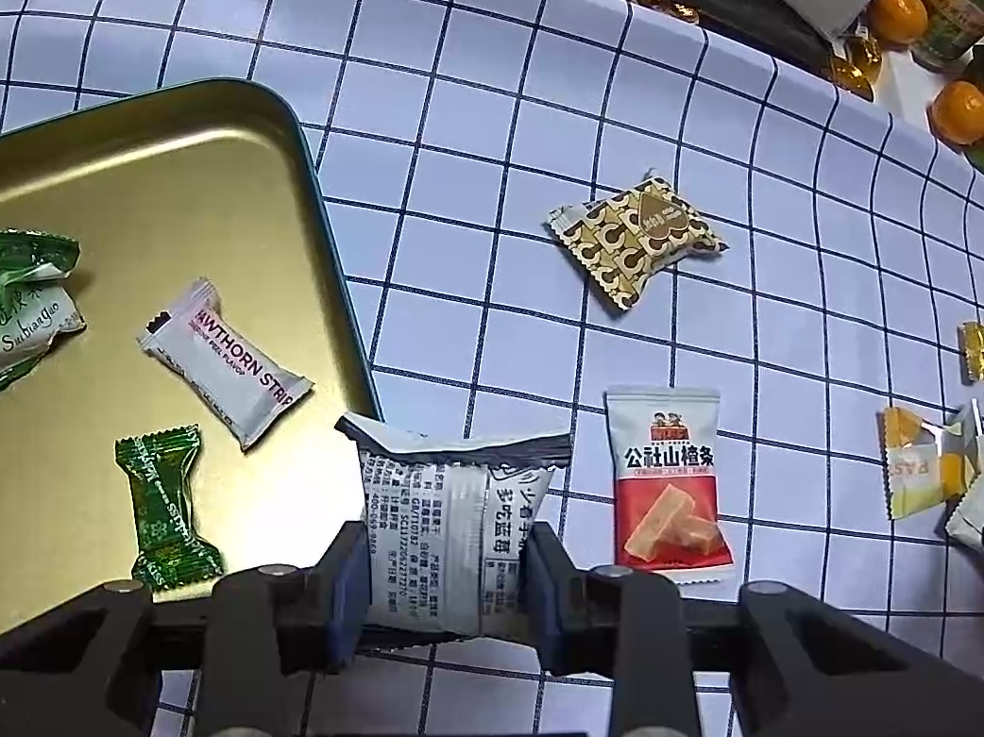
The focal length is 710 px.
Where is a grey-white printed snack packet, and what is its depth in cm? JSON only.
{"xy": [450, 514], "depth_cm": 13.7}
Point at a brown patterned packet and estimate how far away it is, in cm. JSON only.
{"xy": [635, 232], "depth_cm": 28.2}
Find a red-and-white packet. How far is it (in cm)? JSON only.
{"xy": [667, 487], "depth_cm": 25.9}
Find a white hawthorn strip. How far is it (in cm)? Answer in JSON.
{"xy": [228, 364], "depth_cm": 24.9}
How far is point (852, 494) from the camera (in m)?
0.281
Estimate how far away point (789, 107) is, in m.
0.315
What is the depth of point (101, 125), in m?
0.265
